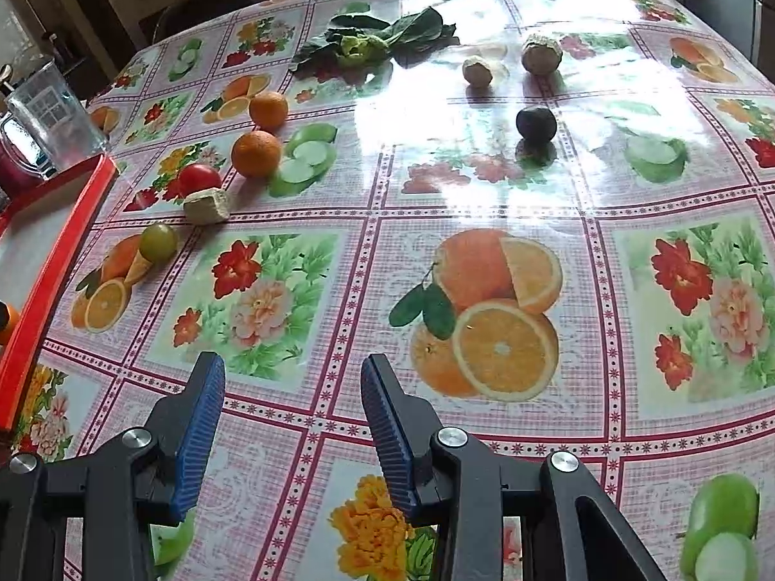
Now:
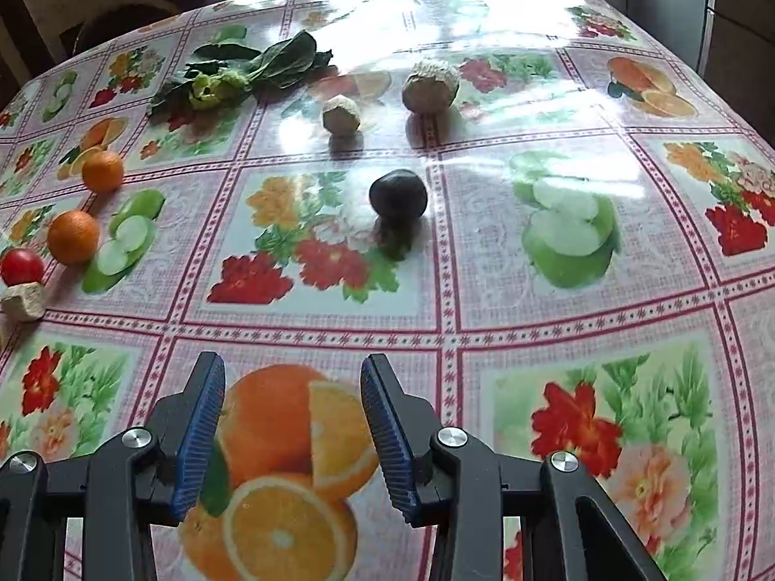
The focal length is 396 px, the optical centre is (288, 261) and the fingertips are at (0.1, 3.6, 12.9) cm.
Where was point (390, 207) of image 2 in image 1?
[533, 130]
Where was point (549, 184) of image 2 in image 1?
[637, 121]
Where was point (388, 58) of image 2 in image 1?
[500, 33]
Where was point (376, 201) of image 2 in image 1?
[522, 126]
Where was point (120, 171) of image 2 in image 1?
[286, 109]
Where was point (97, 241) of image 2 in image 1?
[279, 158]
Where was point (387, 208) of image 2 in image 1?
[531, 131]
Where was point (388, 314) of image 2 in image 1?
[545, 197]
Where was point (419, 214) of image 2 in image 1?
[551, 137]
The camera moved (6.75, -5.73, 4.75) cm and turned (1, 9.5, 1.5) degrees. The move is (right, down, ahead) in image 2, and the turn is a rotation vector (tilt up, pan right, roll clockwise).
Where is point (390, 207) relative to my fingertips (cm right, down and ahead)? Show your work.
In image 1: (533, 130)
Lens distortion: too large to triangulate
Depth by eye ≈ 17.9 cm
Right of the camera = (x - centre x) * depth / focal length = (390 - 288) * 17.9 / 396 = 4.6 cm
Down from the camera = (y - centre y) * depth / focal length = (207 - 261) * 17.9 / 396 = -2.4 cm
From the fingertips = (right, down, depth) - fingertips = (4.6, -2.4, 17.9) - (0.1, 3.6, 12.9) = (4.5, -6.0, 5.0) cm
Between the fingers? no
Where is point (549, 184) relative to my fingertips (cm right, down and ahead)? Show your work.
In image 1: (637, 121)
Lens distortion: too large to triangulate
Depth by eye ≈ 16.5 cm
Right of the camera ≈ 13.1 cm
Down from the camera ≈ -3.8 cm
From the fingertips = (right, down, depth) - fingertips = (13.1, -3.8, 16.5) - (0.1, 3.6, 12.9) = (13.0, -7.4, 3.6) cm
Between the fingers? no
